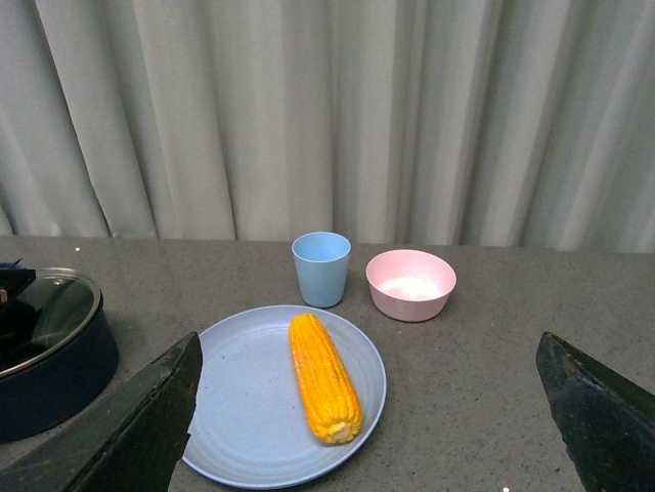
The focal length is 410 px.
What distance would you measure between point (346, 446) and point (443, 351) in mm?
180

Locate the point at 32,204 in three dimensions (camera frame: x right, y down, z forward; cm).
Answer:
(-52.8, -8.3, 72.0)

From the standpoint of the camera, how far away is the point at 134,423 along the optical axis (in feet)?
0.23

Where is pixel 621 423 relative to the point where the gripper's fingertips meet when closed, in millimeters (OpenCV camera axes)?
(46, 9, -26)

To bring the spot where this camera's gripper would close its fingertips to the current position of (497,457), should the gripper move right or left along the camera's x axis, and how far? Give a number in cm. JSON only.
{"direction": "right", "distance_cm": 14.7}

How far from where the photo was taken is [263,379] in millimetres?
446

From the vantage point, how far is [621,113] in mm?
573

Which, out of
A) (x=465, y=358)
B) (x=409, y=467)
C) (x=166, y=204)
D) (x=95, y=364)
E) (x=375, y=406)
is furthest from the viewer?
(x=166, y=204)

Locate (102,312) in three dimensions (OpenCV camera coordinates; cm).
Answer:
(-24.6, 6.6, 44.2)

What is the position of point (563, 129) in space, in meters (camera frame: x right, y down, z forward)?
(0.368, -0.190, 0.632)

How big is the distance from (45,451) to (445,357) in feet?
1.52

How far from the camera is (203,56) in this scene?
57.2 cm

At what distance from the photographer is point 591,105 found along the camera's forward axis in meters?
0.59

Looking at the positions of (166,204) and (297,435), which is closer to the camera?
(297,435)

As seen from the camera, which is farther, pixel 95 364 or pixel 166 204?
pixel 166 204

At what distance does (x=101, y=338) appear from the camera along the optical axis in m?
0.43

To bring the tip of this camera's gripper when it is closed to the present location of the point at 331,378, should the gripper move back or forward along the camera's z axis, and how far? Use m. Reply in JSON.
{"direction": "forward", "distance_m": 0.288}

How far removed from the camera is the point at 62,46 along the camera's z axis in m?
0.55

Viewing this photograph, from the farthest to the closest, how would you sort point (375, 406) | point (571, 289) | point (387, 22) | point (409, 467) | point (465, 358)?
point (571, 289) → point (387, 22) → point (465, 358) → point (375, 406) → point (409, 467)

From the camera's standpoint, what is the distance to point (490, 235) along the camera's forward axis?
711mm

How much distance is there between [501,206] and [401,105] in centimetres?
24.2

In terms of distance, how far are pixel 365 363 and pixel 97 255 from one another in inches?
20.01

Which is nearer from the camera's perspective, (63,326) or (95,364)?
(95,364)

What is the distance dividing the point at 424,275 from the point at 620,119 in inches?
14.09

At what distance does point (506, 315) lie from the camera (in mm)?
541

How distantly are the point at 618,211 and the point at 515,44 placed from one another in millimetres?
332

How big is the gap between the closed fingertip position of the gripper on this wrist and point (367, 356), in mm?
360
